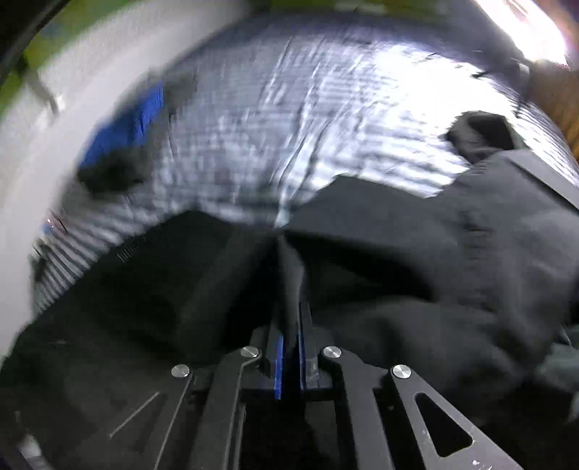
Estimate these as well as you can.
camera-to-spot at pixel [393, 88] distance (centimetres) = 25.6
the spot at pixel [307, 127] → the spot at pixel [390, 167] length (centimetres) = 11.3
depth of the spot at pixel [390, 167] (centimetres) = 20.4
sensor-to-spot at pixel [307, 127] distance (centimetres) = 24.6
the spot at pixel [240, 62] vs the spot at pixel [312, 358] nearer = spot at pixel [312, 358]
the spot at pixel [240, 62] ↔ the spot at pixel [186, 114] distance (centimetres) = 22.0
